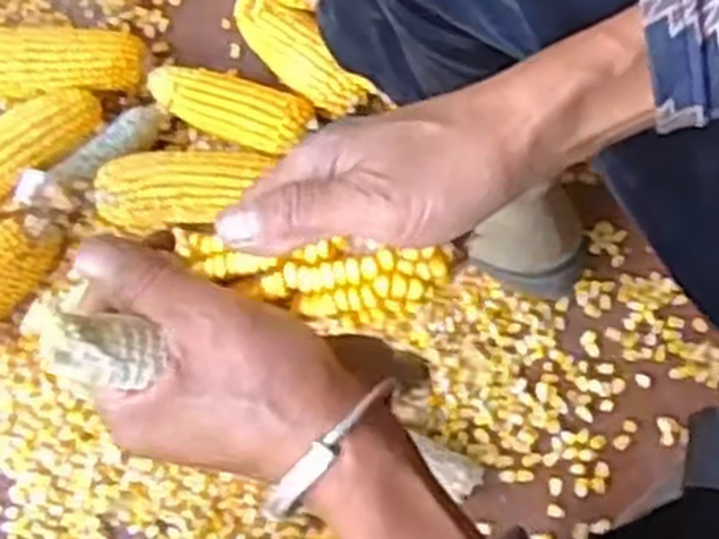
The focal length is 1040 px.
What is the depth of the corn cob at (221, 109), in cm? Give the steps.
Edges: (147, 80), (307, 133)
Physical size: about 13.8 cm
Apparent size = sqrt((307 - 147)^2 + (133 - 80)^2) = 169 px
Depth = focal length * physical size / apparent size = 1040 * 13.8 / 169 = 84.9 cm
